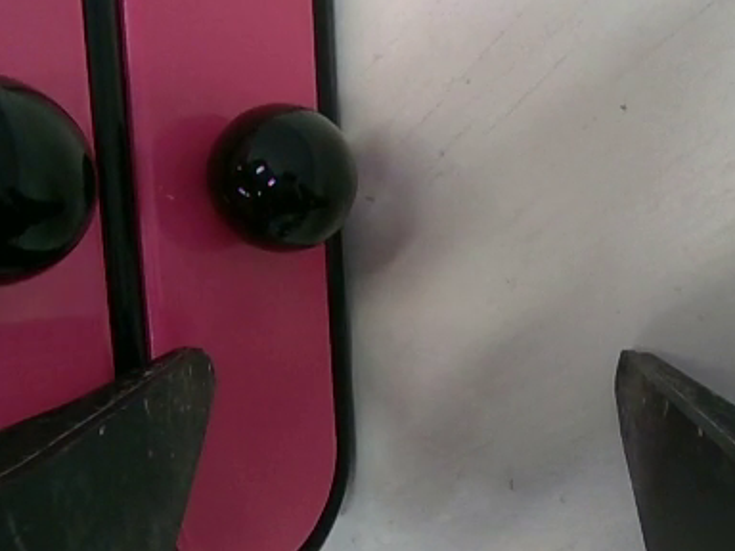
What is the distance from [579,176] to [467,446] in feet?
0.23

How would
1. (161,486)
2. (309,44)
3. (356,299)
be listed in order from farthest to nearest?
(356,299) → (309,44) → (161,486)

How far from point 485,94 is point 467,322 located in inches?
2.01

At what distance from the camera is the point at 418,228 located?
0.584 ft

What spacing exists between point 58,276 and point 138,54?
4.3 centimetres

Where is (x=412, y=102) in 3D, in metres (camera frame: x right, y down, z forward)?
(0.011, -0.040, 0.175)

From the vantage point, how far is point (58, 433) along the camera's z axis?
0.10 m

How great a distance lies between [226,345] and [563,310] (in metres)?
0.07

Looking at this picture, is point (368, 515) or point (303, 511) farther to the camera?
point (368, 515)

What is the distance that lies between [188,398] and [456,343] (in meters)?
0.06

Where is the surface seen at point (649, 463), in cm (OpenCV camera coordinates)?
(4.8, 3.2, 12.2)

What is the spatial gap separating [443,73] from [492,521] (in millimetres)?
104

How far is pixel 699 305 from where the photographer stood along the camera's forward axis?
0.14m

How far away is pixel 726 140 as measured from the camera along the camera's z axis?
130 mm

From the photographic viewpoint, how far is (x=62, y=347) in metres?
0.13

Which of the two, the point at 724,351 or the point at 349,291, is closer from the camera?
the point at 724,351

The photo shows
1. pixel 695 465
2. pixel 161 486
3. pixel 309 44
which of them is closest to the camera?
pixel 695 465

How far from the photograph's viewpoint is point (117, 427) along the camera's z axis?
4.41 inches

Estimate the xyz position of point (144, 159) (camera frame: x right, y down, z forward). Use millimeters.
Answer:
(-41, -22, 145)

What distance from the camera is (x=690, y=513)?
10.2 cm

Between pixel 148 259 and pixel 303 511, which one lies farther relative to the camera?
pixel 303 511

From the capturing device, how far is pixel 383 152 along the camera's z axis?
0.18 metres

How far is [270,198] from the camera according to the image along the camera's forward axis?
147 millimetres
